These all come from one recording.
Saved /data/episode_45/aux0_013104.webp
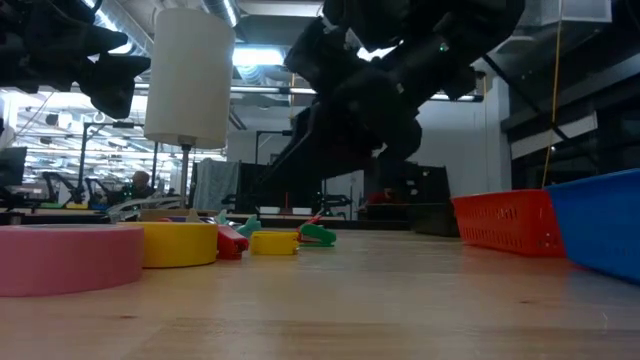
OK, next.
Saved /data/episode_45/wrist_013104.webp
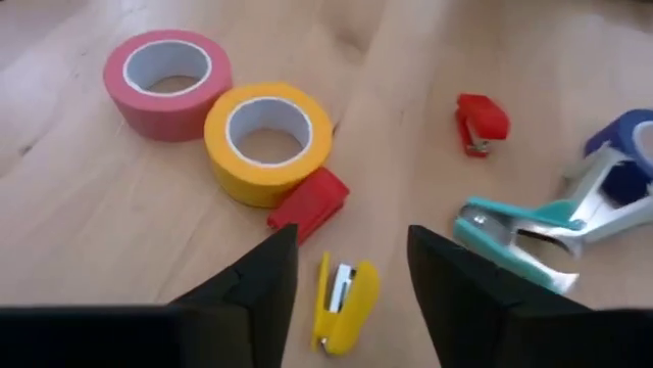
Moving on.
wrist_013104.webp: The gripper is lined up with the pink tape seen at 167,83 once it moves 10.3 cm left and 4.2 cm up.
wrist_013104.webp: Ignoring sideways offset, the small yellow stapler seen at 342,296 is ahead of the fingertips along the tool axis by 1.6 cm.
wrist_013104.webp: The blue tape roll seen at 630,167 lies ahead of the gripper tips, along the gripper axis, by 7.8 cm.
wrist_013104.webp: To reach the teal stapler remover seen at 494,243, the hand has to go right.
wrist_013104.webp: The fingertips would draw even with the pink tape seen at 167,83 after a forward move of 10.7 cm.
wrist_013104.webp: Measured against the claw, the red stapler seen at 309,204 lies left.
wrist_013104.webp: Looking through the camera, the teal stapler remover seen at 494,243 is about 15.7 cm away.
